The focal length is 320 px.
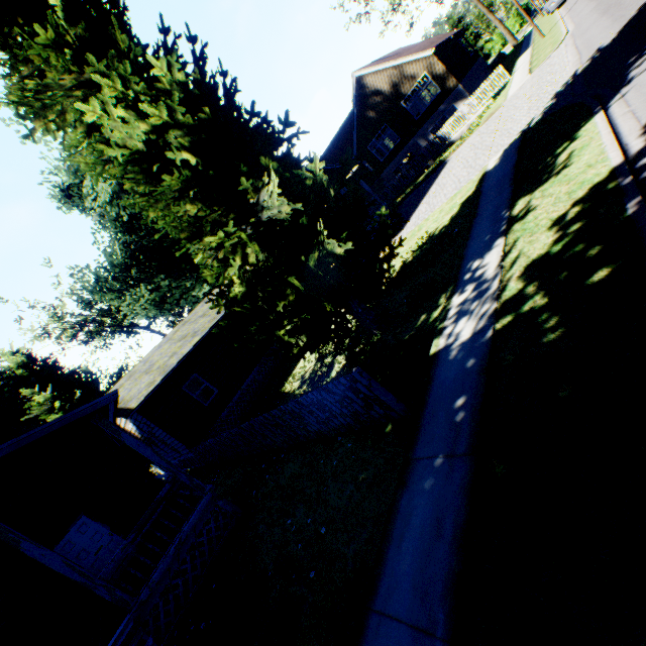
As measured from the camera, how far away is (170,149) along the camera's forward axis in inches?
285

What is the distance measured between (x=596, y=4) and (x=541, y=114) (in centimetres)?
1309

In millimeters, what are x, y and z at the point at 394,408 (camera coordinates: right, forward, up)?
(1212, 5500, -1452)

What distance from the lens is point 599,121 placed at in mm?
7180

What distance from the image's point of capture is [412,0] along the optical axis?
149 ft

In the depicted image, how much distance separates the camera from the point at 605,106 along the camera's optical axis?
7754mm

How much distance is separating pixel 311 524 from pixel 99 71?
9.89 metres

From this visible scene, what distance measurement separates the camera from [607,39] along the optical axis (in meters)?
11.1

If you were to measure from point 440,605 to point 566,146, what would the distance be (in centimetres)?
946

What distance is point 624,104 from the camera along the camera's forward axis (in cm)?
704

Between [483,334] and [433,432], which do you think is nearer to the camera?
[433,432]

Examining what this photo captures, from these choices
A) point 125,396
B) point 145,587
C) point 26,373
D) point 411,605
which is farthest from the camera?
point 26,373

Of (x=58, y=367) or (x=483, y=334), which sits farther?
(x=58, y=367)

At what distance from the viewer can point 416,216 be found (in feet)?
56.0

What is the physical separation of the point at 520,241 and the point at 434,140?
2917cm

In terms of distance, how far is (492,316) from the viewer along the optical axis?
5.45 metres

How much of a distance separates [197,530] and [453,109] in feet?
161

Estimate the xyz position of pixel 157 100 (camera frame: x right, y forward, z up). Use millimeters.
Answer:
(-3417, 6688, 4608)

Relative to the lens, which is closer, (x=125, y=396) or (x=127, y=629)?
(x=127, y=629)

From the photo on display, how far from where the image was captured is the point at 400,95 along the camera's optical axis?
95.1 ft

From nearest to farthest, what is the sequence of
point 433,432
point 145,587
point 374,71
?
point 433,432 → point 145,587 → point 374,71

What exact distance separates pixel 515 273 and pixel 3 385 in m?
58.4

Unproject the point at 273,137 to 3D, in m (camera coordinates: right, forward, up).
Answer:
(-1.30, 8.42, 4.83)
